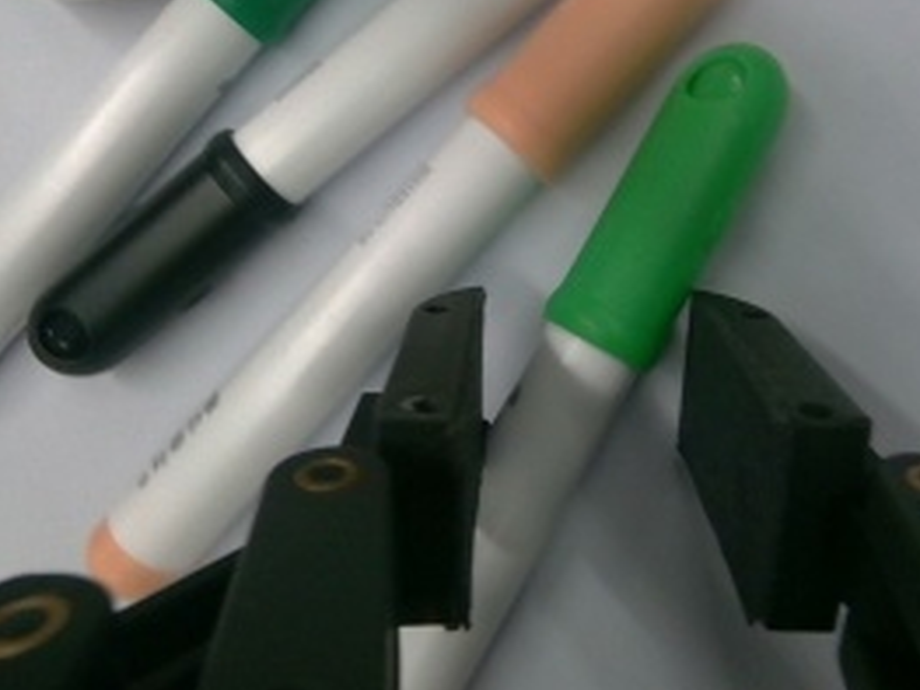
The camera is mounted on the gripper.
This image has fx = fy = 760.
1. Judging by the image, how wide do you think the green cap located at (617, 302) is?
It measures about 15mm.
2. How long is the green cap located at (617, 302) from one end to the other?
47mm or so.
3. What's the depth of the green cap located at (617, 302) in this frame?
Around 103mm.
